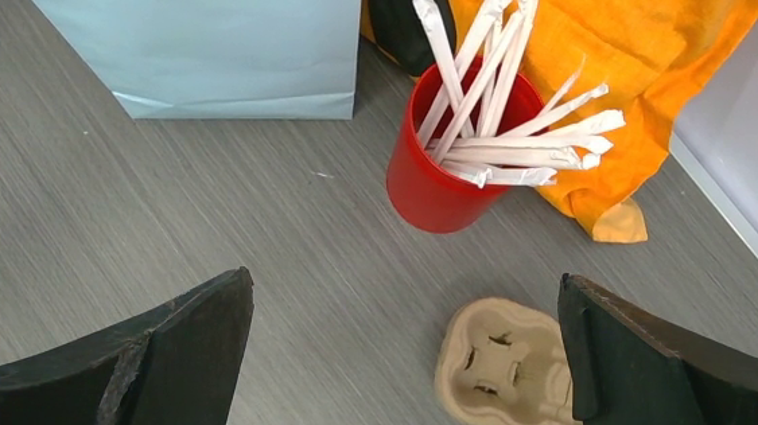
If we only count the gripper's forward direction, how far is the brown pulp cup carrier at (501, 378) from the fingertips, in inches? 4.4 inches
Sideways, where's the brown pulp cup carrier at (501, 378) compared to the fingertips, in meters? Right by 0.081 meters
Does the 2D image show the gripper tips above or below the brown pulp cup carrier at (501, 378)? Above
